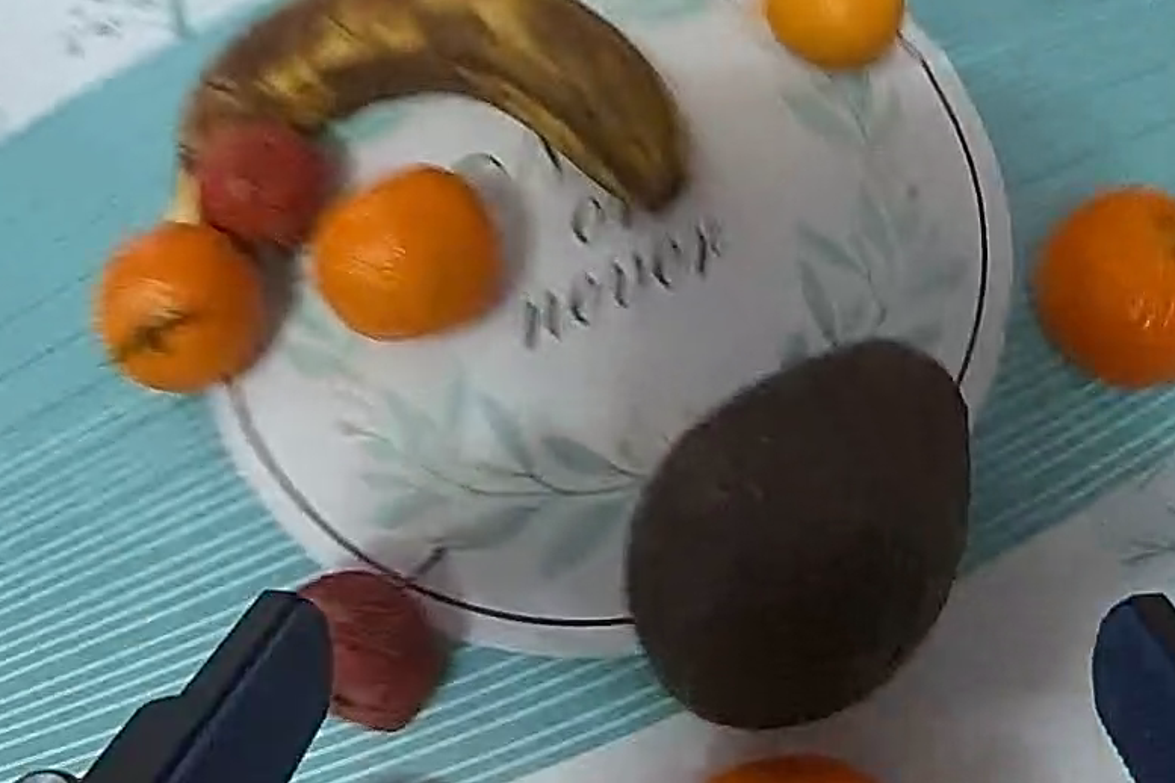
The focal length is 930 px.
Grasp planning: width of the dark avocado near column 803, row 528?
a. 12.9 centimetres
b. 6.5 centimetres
b. 6.5 centimetres
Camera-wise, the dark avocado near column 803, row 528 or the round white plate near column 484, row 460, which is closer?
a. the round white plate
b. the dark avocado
b. the dark avocado
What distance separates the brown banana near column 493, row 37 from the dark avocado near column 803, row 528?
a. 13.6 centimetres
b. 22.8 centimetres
a. 13.6 centimetres
